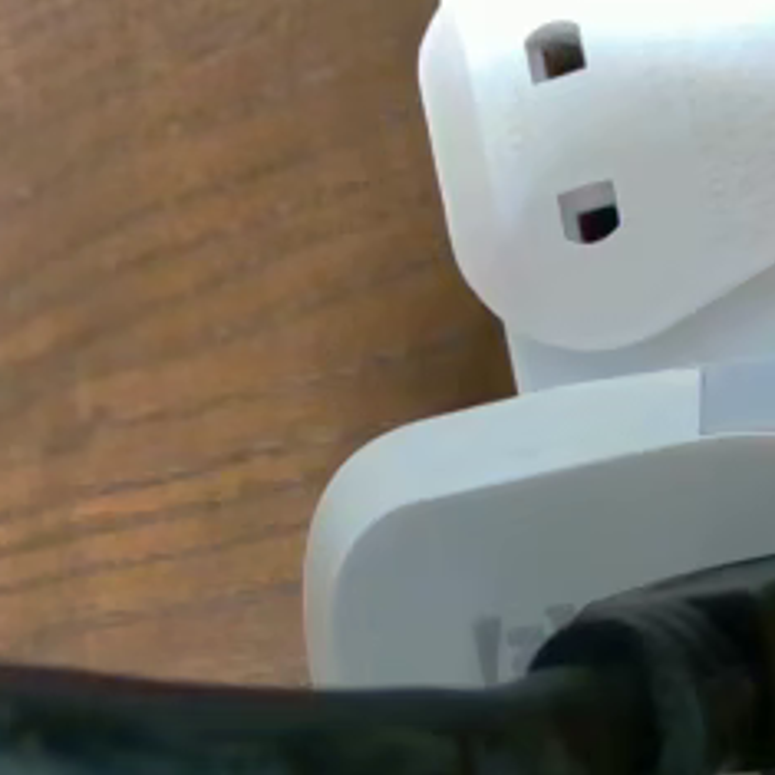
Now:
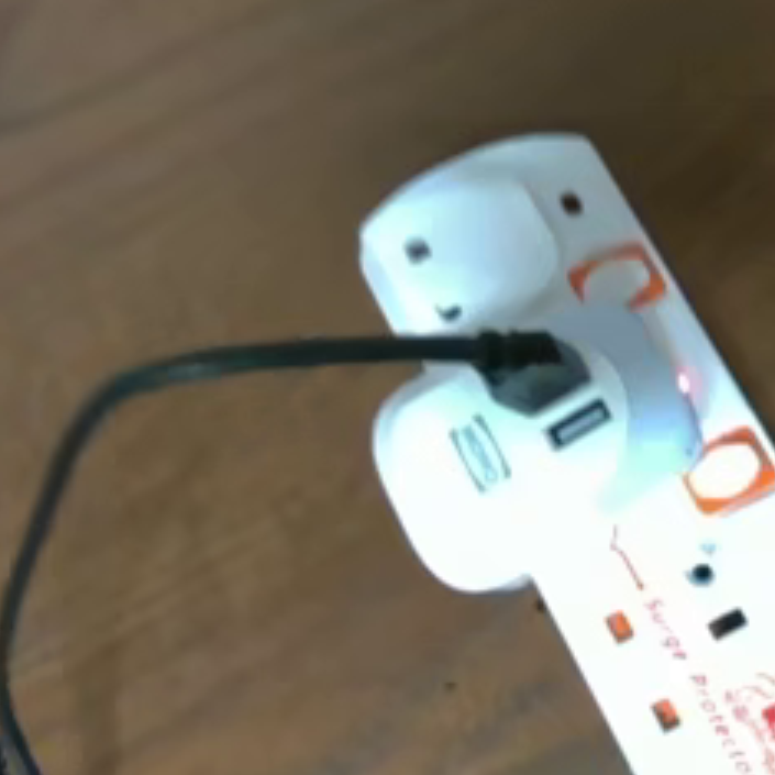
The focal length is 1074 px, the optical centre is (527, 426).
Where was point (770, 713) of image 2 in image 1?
out of view
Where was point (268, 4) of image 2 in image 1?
out of view
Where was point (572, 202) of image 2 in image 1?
out of view
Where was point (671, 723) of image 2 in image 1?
out of view
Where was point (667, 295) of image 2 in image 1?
out of view
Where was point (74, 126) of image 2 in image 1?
out of view
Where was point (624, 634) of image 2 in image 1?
out of view
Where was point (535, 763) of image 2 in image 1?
out of view
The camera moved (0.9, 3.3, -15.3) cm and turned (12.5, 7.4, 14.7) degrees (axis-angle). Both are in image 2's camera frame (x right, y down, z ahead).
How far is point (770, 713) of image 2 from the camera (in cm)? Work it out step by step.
Match in image 1: out of view, so can't triangulate
Estimated depth ≈ 23.9 cm
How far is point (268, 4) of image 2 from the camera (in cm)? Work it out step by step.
Match in image 1: out of view, so can't triangulate
Estimated depth ≈ 32.9 cm
